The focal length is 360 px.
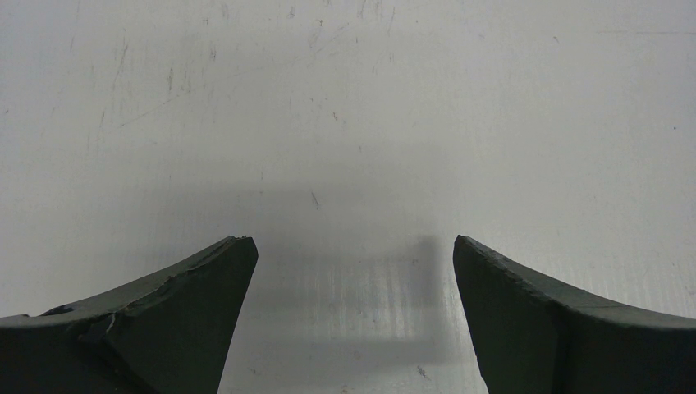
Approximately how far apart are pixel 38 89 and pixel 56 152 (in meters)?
0.04

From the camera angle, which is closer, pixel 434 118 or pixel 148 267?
pixel 148 267

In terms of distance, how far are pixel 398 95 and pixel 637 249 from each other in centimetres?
15.5

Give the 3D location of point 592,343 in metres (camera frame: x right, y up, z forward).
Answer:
(0.043, -0.026, 0.064)

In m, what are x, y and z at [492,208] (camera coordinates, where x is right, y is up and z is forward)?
(0.074, -0.004, 0.190)

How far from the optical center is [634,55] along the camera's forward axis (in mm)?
228

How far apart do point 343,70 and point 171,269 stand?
14.9 cm

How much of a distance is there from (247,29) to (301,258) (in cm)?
14.0

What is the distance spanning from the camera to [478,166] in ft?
0.64

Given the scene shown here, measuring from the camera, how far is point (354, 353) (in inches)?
6.42

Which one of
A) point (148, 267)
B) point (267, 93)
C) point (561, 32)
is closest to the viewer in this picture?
point (148, 267)

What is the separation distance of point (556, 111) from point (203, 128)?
0.20 metres

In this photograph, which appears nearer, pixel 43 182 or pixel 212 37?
pixel 43 182

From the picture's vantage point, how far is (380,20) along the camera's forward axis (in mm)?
219

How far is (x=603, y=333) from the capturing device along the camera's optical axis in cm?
6.1

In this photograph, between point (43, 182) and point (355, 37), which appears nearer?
point (43, 182)

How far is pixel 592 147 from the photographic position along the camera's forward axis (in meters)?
0.21

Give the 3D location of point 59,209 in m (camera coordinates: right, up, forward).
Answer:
(-0.145, -0.005, 0.173)

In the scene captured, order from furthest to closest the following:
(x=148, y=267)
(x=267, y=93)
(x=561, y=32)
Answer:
1. (x=561, y=32)
2. (x=267, y=93)
3. (x=148, y=267)

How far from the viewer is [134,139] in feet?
0.61

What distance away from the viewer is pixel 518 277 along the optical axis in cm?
9.7

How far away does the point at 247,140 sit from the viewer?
0.624ft

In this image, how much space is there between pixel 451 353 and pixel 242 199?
12.6 centimetres
